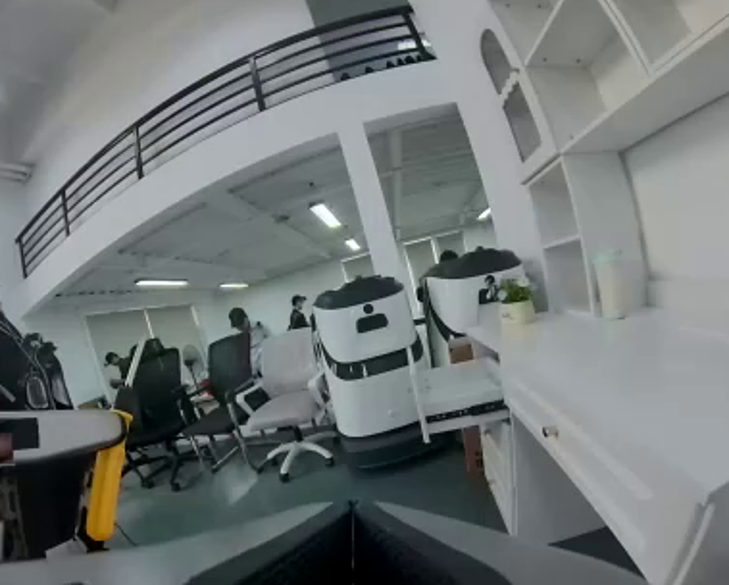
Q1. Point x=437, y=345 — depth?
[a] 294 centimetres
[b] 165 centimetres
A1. b

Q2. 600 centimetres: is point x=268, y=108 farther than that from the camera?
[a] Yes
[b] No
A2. b

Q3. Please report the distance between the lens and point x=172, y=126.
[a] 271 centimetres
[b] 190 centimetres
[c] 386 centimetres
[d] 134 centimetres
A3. a

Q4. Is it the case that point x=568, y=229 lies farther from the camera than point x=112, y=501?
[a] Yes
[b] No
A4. a

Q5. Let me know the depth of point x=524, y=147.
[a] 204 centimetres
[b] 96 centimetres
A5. b

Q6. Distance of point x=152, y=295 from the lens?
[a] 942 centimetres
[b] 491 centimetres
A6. b

